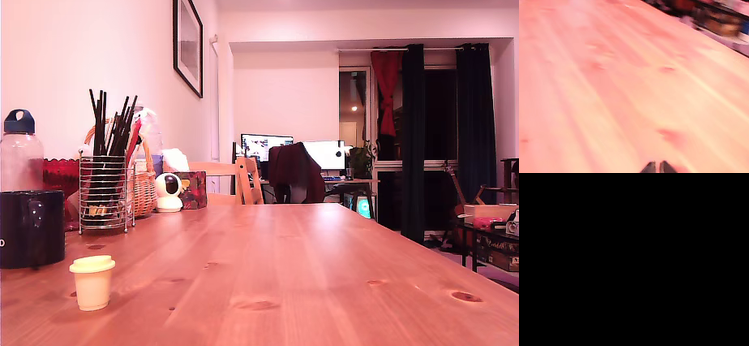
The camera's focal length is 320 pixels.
Prompt: Let me know the depth of the wooden table at pixel (649, 82). Answer in a sentence.
Response: It's about 56.5 cm away.

Prompt: Is the spot at (590, 62) nearer to the point the photo was taken from than the spot at (596, 18)? Return a boolean.
Response: True

Prompt: Going by depth from the camera, is the spot at (623, 114) the nearer one relative to the spot at (552, 152)? Return a boolean.
Response: False

Prompt: Is the spot at (709, 19) located more distant from the camera compared to the spot at (705, 154)? Return a boolean.
Response: True

Prompt: I need the actual distance from the wooden table at pixel (649, 82) to the spot at (552, 152), not the on-screen one. Tell me briefly.
Response: Around 24.1 cm, point to point.

Prompt: Find the distance between the spot at (680, 131) and the camera. Answer in a sentence.
Response: I'd estimate 43.0 cm.

